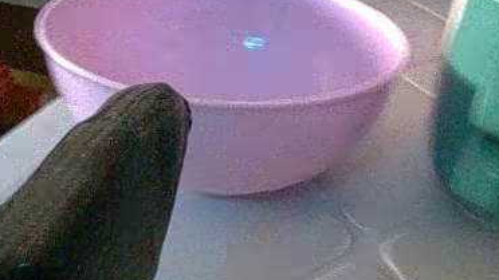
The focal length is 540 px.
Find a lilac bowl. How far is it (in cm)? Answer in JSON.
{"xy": [283, 66], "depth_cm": 26.8}
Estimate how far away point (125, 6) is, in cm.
24.3
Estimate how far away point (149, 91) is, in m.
0.090
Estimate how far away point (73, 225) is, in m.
0.061
